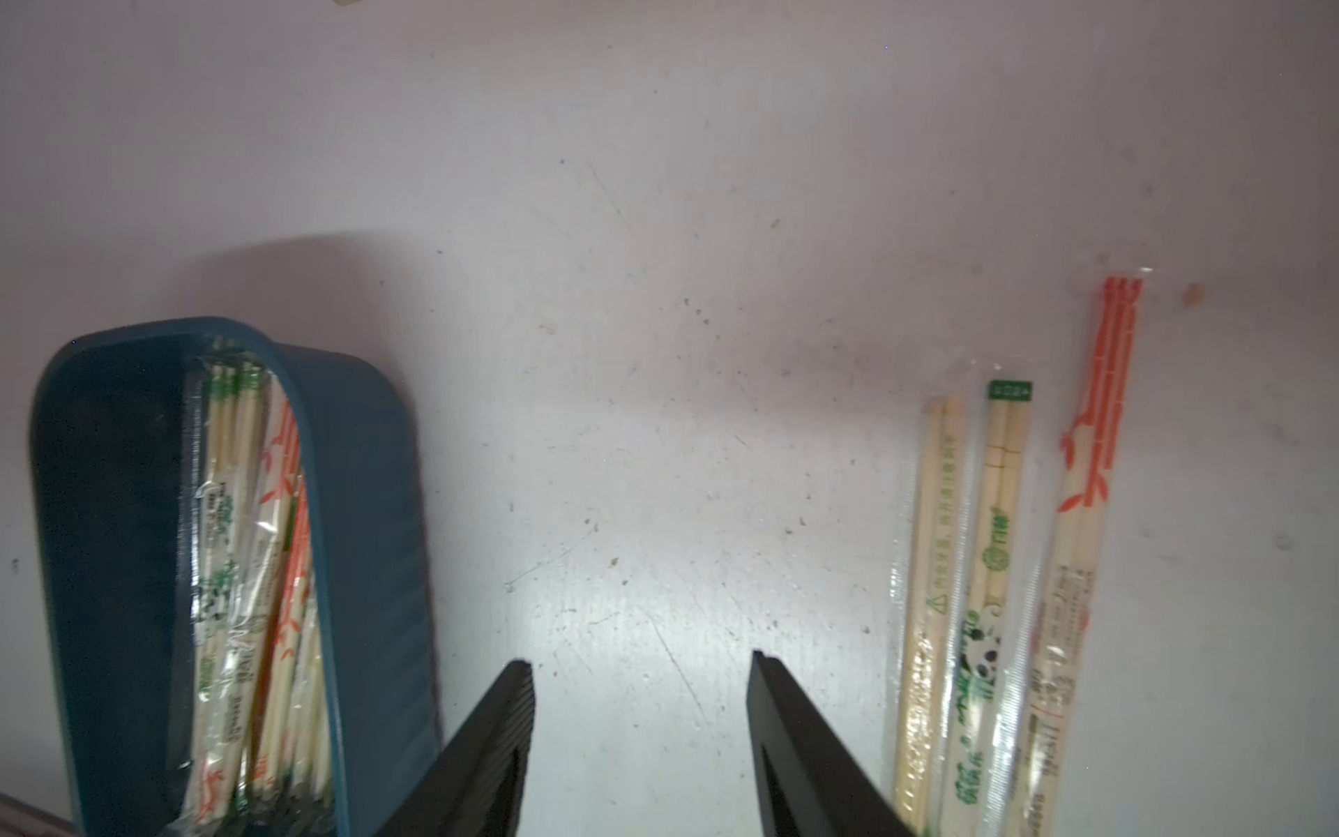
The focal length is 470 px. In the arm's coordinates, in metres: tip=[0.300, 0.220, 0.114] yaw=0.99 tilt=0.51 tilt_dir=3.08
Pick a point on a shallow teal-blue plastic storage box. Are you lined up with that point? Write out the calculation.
Shallow teal-blue plastic storage box: pixel (109, 402)
Going straight down, the gripper lands at: (719, 543)
Error right in the picture: about -0.291 m
Error up in the picture: about 0.053 m
Picture right, in the arm's axes = (cos(yaw), sin(yaw)) = (cos(0.99), sin(0.99)) = (0.549, 0.836)
Picture up, in the arm's axes = (-sin(yaw), cos(yaw)) = (-0.836, 0.549)
Move = error right * picture right + error up * picture up = -0.291 * (0.549, 0.836) + 0.053 * (-0.836, 0.549) = (-0.204, -0.214) m
Target = tip + move = (0.300, 0.220) + (-0.204, -0.214) = (0.096, 0.006) m
Distance to move = sqrt((-0.204)^2 + (-0.214)^2) = 0.296 m
Lined up (within 0.02 m)? 0.296 >= 0.02, so no
